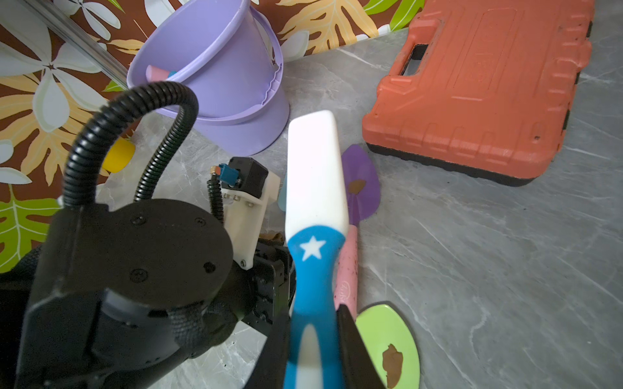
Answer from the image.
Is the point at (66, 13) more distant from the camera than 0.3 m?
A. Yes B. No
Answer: A.
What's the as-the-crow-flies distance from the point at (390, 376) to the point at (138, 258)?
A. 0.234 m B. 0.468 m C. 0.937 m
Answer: A.
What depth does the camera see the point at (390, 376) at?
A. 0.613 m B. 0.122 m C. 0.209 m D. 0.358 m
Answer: C.
